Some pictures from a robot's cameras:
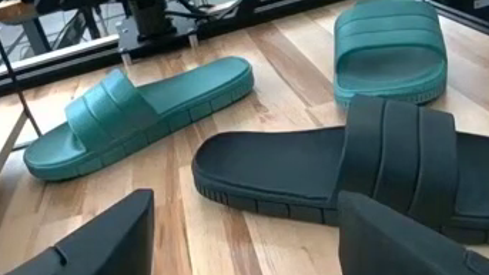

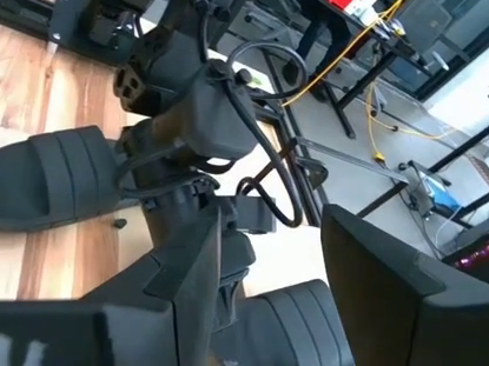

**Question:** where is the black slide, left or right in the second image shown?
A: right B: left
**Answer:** B: left

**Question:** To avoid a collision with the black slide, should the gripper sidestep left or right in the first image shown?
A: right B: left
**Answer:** B: left

